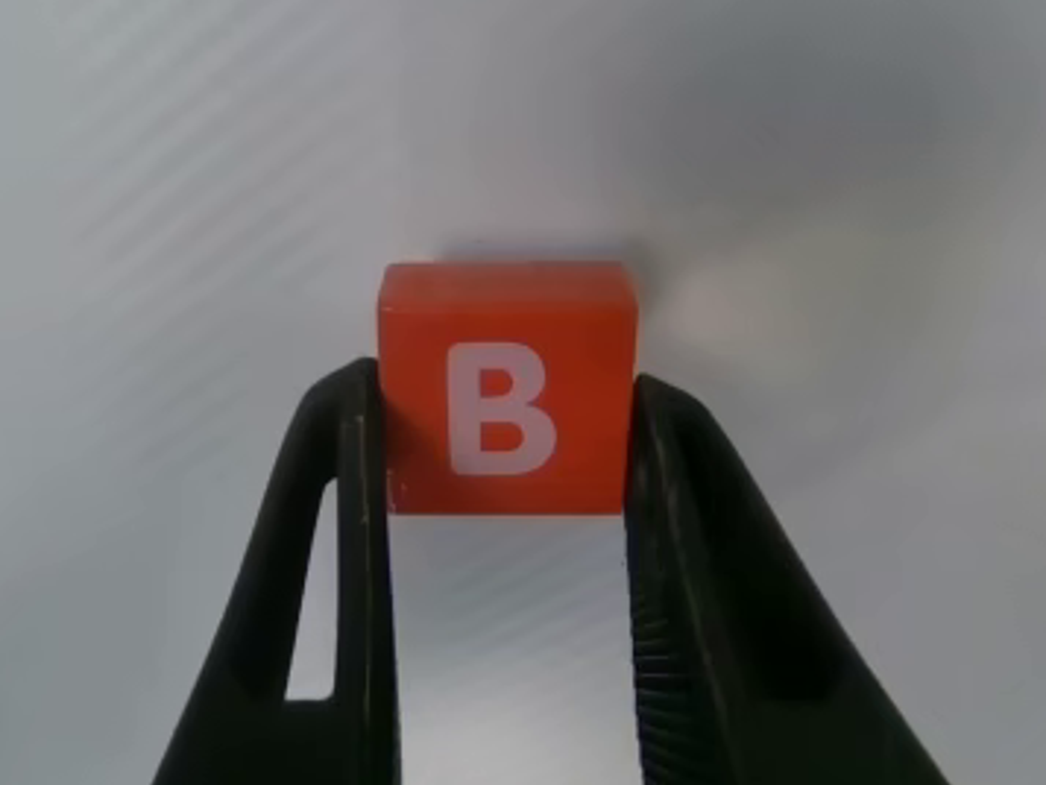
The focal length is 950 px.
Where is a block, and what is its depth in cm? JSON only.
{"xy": [508, 335], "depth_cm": 11.2}
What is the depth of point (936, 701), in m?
0.173
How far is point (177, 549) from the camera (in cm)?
16.8
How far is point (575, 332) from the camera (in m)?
0.111
